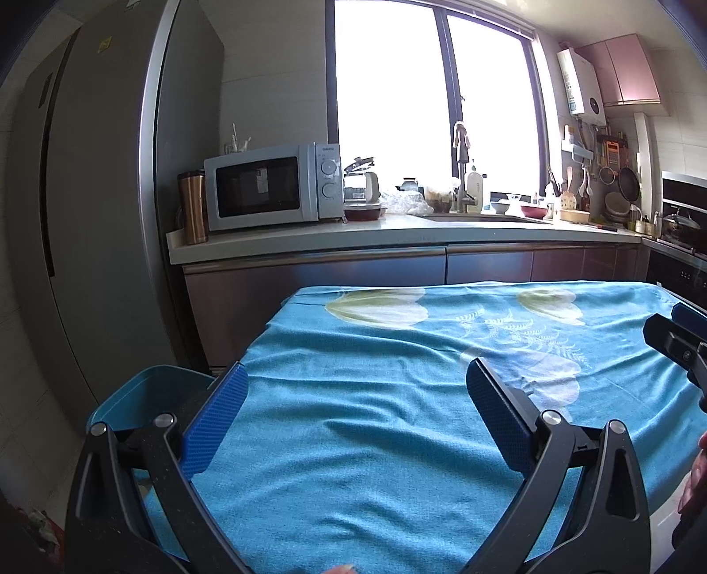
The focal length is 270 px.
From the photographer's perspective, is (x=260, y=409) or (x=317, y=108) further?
(x=317, y=108)

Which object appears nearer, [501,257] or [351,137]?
[501,257]

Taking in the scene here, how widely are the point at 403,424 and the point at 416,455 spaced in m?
0.032

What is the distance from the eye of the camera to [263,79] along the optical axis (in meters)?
0.935

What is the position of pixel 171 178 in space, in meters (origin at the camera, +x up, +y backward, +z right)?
(0.309, -0.612, -0.535)

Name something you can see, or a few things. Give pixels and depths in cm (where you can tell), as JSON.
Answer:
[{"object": "blue bin", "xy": [146, 392], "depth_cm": 31.8}, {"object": "kitchen counter", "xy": [397, 230], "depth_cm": 68.3}, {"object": "tall grey fridge", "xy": [89, 220]}, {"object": "microwave", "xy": [269, 188], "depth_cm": 77.6}, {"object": "brown thermos", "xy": [191, 207], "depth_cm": 62.0}, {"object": "blue flowered cloth", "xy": [397, 397], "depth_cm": 23.3}]

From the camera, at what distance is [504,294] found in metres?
0.424

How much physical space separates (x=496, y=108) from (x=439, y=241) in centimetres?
128.0

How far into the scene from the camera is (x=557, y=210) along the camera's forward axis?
47.69 inches

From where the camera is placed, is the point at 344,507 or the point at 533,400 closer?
the point at 344,507

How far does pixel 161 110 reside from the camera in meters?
0.482

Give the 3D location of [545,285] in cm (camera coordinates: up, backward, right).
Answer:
(0.0, -44.2, 37.2)

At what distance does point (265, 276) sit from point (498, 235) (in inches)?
26.35

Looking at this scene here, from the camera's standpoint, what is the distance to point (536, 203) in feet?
4.521

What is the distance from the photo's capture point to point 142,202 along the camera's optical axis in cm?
48.1

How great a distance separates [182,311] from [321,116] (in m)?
0.986

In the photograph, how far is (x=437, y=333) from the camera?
333 mm

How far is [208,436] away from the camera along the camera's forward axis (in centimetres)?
7.1
